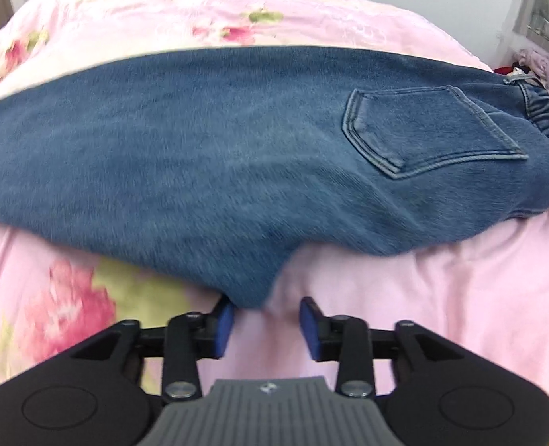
[INFO] pixel x=49, y=49 vs pixel x=42, y=183 closest: pixel x=42, y=183
[INFO] depth reading for pixel x=263, y=233: 6 in
[INFO] front-most of pixel x=405, y=73, pixel x=439, y=162: pixel x=439, y=162
[INFO] pixel x=136, y=79 depth from viewpoint: 10 in
[INFO] pixel x=91, y=67 camera depth: 10 in
[INFO] est. distance pixel x=136, y=79 to pixel x=91, y=67: 3 in
